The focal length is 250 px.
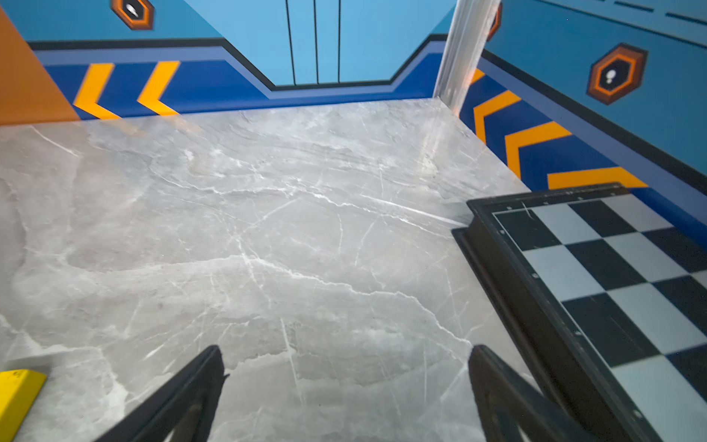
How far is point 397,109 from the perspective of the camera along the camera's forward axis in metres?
0.406

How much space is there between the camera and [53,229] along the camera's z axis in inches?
8.48

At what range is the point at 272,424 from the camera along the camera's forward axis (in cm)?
14.4

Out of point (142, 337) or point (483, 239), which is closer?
point (142, 337)

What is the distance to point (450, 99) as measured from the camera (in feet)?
1.509

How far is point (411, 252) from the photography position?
22.8 cm

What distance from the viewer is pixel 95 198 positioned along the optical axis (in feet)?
0.790

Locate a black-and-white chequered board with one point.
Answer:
(615, 288)

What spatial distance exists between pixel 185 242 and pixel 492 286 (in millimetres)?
260

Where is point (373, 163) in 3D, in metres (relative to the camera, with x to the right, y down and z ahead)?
(0.024, -0.067, 0.309)

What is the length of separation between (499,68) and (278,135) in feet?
1.091

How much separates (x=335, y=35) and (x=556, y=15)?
0.276m

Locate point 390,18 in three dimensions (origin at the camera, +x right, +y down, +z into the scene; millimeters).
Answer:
(56, -288, 379)

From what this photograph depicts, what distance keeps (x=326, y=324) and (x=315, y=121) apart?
27.6 centimetres

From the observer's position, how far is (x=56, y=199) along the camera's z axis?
0.779 feet

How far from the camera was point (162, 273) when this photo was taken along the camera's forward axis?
196 mm

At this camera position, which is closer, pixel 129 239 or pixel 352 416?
pixel 352 416

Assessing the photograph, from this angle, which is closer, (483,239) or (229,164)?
(483,239)
